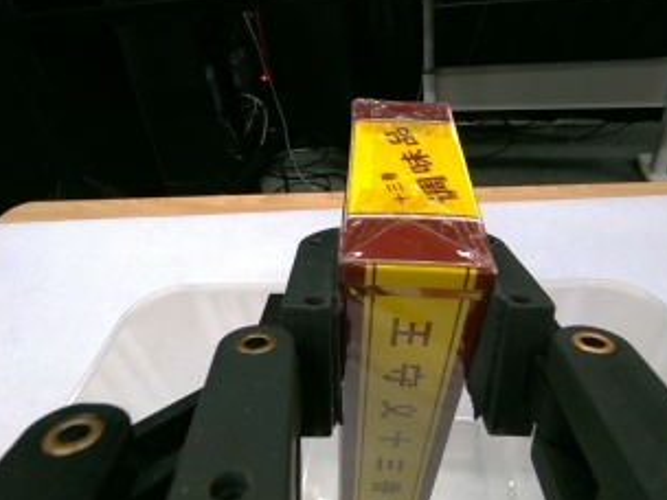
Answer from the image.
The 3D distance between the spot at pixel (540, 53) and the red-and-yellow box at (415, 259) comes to 180 cm.
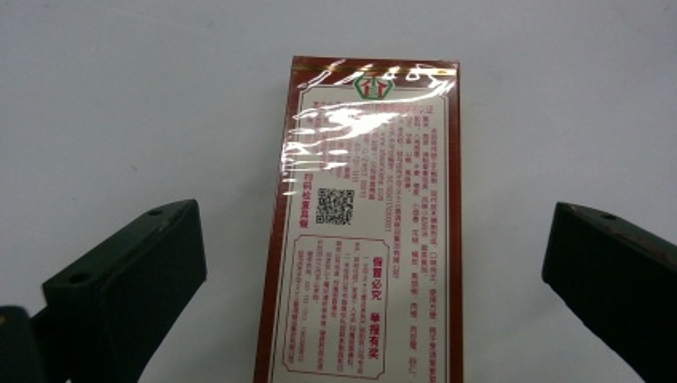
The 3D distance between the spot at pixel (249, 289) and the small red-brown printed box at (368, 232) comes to 5 cm.
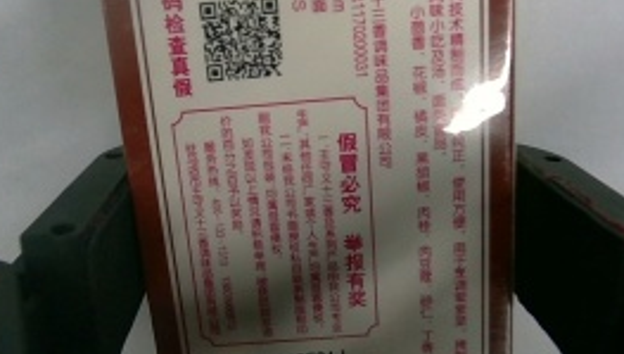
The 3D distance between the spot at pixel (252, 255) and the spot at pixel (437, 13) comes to 5 cm.
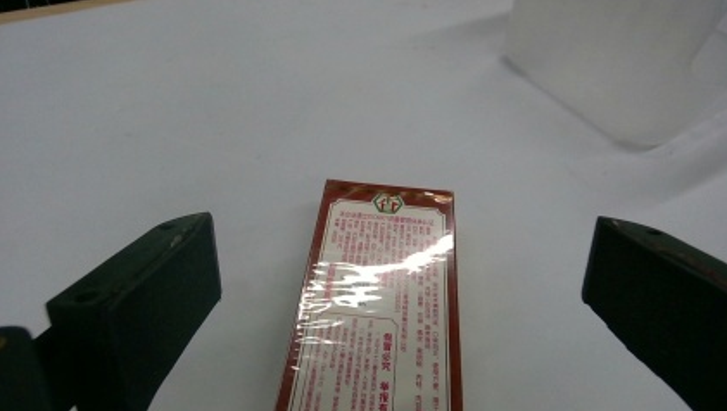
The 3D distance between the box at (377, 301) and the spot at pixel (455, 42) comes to 24 cm.
